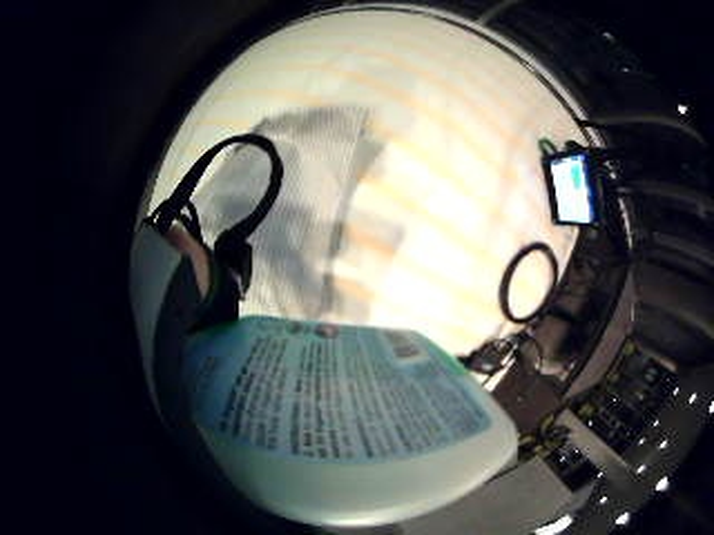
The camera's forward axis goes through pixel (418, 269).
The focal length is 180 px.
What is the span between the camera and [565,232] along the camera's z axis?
0.295m

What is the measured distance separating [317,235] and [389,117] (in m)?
0.175

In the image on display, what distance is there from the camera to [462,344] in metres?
0.295

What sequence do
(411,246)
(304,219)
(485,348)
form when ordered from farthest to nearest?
(485,348), (411,246), (304,219)

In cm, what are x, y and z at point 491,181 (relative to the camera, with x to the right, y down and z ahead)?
(10.6, -12.7, 23.0)

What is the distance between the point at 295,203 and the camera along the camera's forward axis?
0.554ft

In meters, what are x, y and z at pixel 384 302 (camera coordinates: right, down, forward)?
(-0.045, 0.043, 0.240)

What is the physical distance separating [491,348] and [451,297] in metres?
0.138

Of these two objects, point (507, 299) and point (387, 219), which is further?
point (507, 299)

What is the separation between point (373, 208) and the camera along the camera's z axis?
206mm

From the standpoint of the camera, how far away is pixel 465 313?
278 mm

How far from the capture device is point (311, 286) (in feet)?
0.646

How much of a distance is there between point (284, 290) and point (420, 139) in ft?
0.847

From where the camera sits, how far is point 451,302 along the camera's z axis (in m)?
0.266

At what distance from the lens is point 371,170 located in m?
0.194

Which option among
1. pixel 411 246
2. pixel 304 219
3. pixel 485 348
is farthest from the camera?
pixel 485 348

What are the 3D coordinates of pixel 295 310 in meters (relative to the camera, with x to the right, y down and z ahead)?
(-0.157, 0.053, 0.197)

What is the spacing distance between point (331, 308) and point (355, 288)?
0.148 ft

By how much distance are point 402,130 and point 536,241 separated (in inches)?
10.82

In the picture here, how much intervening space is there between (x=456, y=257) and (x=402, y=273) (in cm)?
7.6

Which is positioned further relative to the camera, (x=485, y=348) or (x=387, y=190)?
(x=485, y=348)

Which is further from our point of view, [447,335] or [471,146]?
[447,335]

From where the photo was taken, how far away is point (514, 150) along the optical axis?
227 millimetres
